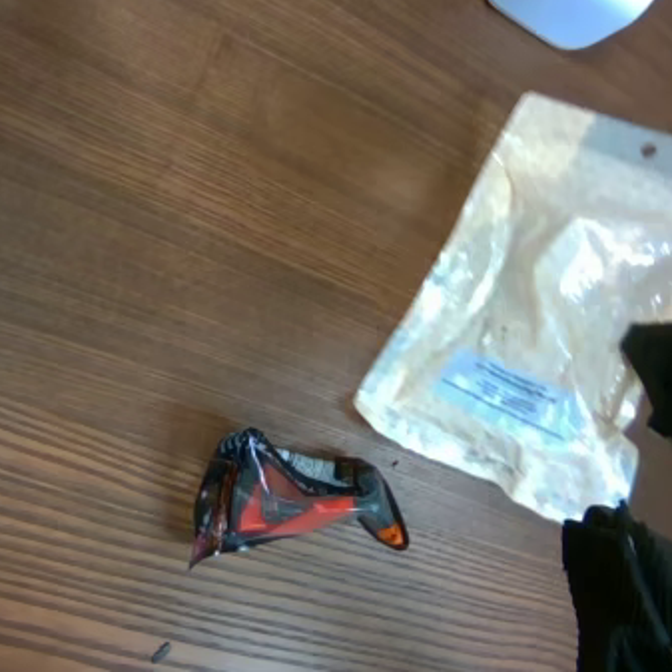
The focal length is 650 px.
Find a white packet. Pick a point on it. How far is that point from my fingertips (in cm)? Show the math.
Where the fingertips would meet: at (245, 543), depth: about 9.5 cm
White packet: at (623, 220), depth: about 34.9 cm
Ahead = object depth - fingertip depth = 34.9 - 9.5 = 25.4 cm
Right of the fingertips: about 20.3 cm
Down from the fingertips: about -8.5 cm
Straight-line distance = sqrt(ahead^2 + right^2 + down^2) = sqrt(25.4^2 + 20.3^2 + (-8.5)^2) = 33.6 cm
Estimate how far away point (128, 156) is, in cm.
33.4
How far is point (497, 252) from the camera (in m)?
0.382
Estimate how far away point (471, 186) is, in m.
0.415
